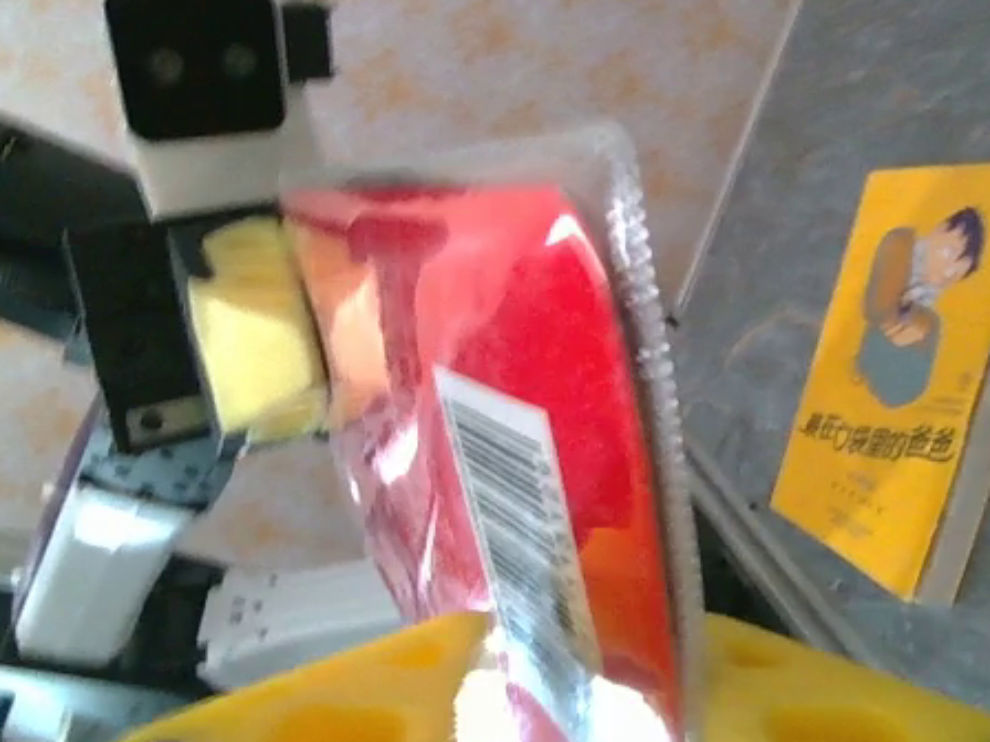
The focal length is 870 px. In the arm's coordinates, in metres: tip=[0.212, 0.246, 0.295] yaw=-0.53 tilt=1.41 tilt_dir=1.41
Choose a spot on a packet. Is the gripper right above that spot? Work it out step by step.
Packet: pixel (480, 279)
Spot straight below the gripper: (589, 650)
Offset right in the image ≈ 0.022 m (as if seen from straight overhead; perspective puts the point's pixel left of the landing spot)
Offset up in the image ≈ 0.027 m
Image right, in the arm's axes = (cos(yaw), sin(yaw)) = (cos(-0.53), sin(-0.53)) = (0.863, -0.506)
Image up, in the arm's axes = (-sin(yaw), cos(yaw)) = (0.506, 0.863)
Move = offset right * image right + offset up * image up = 0.022 * (0.863, -0.506) + 0.027 * (0.506, 0.863) = (0.033, 0.012) m
New position = tip + move = (0.212, 0.246) + (0.033, 0.012) = (0.245, 0.258) m
Length of the move = sqrt(0.033^2 + 0.012^2) = 0.035 m
Lined up (within 0.02 m)? 0.035 >= 0.02, so no
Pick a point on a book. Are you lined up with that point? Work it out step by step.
Book: pixel (957, 246)
Spot straight below the gripper: (589, 650)
Offset right in the image ≈ -0.108 m (as if seen from straight overhead; perspective puts the point's pixel right of the landing spot)
Offset up in the image ≈ 0.277 m
Image right, in the arm's axes = (cos(yaw), sin(yaw)) = (cos(-0.53), sin(-0.53)) = (0.863, -0.506)
Image up, in the arm's axes = (-sin(yaw), cos(yaw)) = (0.506, 0.863)
Move = offset right * image right + offset up * image up = -0.108 * (0.863, -0.506) + 0.277 * (0.506, 0.863) = (0.047, 0.294) m
New position = tip + move = (0.212, 0.246) + (0.047, 0.294) = (0.259, 0.540) m
Length of the move = sqrt(0.047^2 + 0.294^2) = 0.298 m
Lined up (within 0.02 m)? 0.298 >= 0.02, so no
